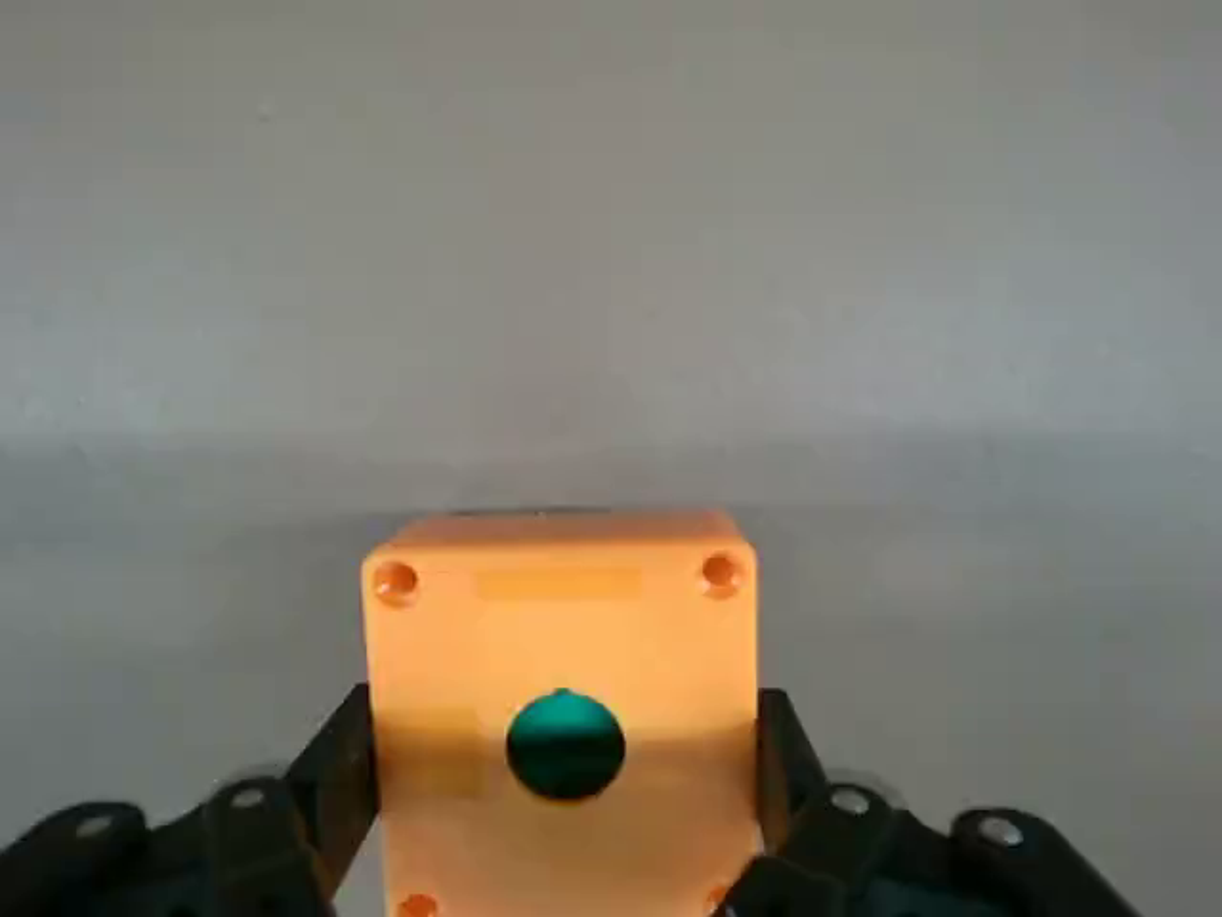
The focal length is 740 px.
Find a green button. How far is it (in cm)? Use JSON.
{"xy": [566, 744], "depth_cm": 13.7}
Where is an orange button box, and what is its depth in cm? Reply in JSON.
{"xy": [562, 688], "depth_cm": 13.4}
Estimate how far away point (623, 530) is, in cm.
15.6
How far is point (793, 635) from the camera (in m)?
0.220
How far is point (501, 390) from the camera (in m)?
0.210
